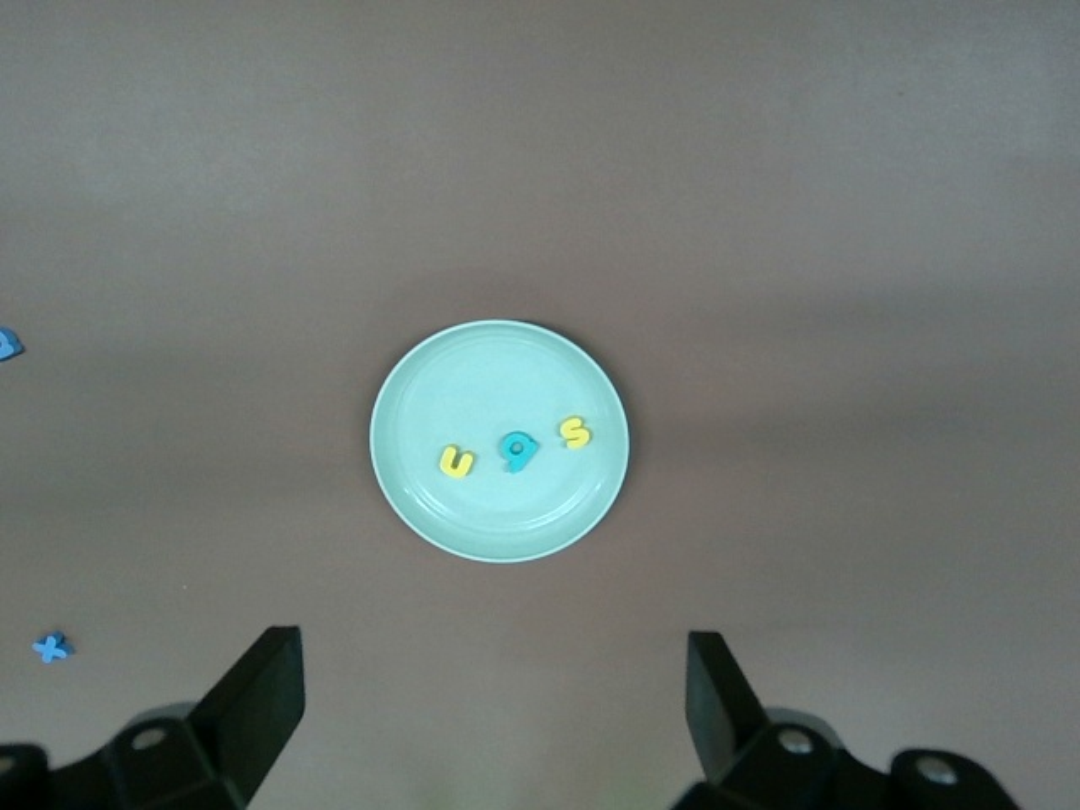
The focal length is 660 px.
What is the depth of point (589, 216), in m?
0.474
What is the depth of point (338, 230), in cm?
47.9
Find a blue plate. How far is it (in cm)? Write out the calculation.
Position in the image: (500, 434)
Edge pixels: (370, 441), (628, 441)
Size in the image = 628 − 370 = 258 px
Real size ≈ 20.0 cm
Distance from the camera = focal length × real size / size in the image = 660 × 20.0 / 258 = 51.2 cm
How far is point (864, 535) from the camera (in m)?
0.548
